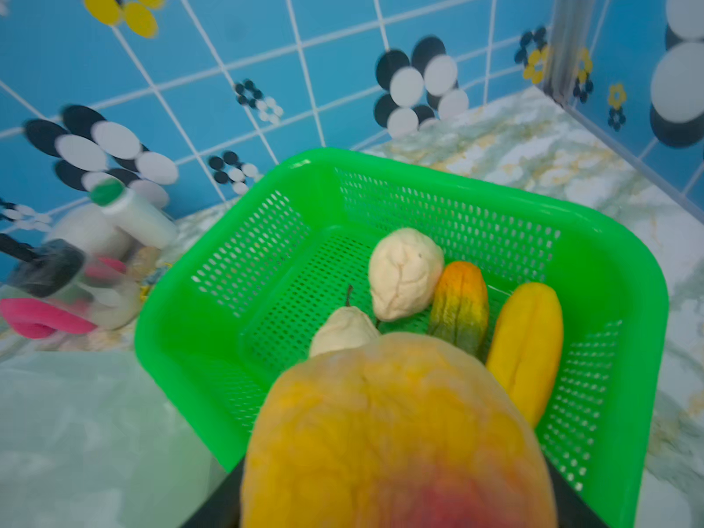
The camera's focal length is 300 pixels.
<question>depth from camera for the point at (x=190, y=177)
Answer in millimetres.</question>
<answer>about 538 mm</answer>
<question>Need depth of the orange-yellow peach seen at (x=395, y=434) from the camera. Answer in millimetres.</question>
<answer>about 59 mm</answer>
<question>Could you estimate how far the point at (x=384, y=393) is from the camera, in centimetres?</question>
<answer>about 6.5 cm</answer>
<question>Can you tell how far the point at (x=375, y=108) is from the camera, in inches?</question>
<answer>about 19.4 in</answer>
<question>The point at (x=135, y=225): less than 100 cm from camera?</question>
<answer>yep</answer>
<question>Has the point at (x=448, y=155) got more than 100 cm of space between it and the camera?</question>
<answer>nope</answer>
